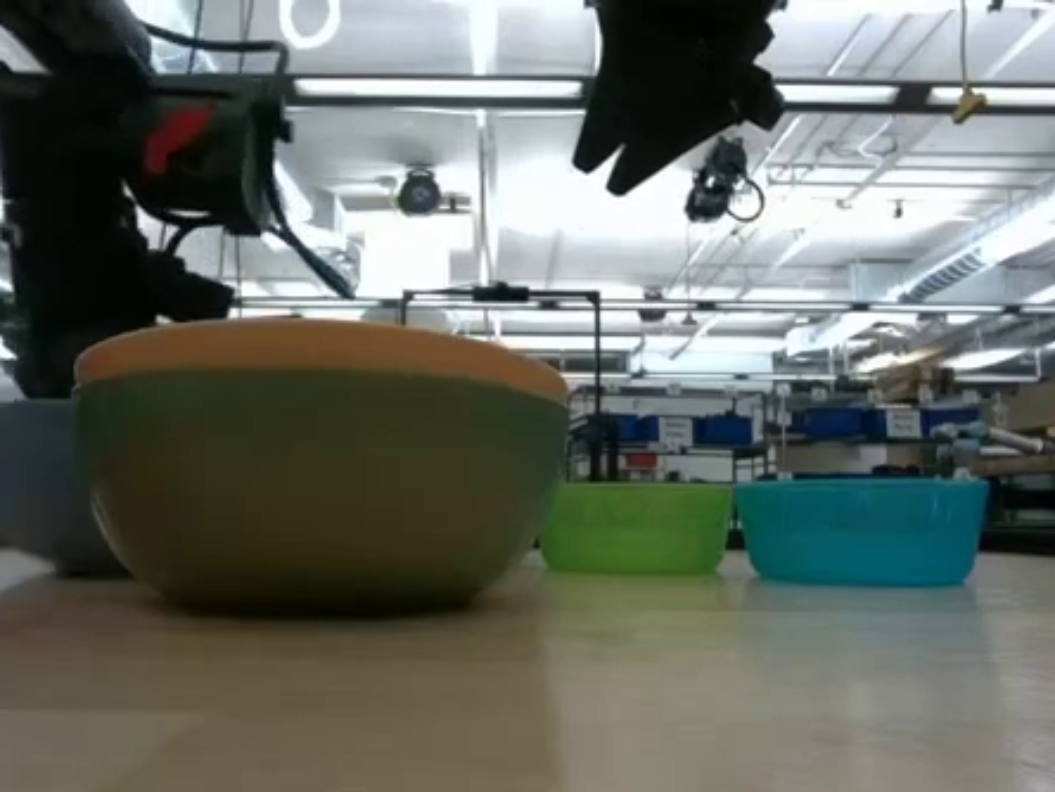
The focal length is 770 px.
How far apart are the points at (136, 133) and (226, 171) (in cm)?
4.5
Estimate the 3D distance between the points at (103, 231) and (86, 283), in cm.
2.8
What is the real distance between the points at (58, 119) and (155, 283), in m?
0.088
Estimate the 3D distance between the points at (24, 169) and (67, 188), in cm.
2.0
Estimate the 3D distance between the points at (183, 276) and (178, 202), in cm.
5.3
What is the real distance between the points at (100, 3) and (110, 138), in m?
0.061
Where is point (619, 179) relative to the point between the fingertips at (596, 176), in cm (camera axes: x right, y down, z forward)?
1.4, -0.2, 1.1
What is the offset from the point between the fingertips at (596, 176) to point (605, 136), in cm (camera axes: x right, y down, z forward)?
0.1, -1.0, -3.1
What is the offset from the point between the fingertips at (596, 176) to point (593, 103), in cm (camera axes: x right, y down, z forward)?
-0.5, -2.7, -3.0
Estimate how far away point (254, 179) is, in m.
0.391
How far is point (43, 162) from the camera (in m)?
0.374
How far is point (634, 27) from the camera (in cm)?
35.5
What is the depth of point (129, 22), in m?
0.403
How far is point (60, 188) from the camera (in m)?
0.379
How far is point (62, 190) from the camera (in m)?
0.379
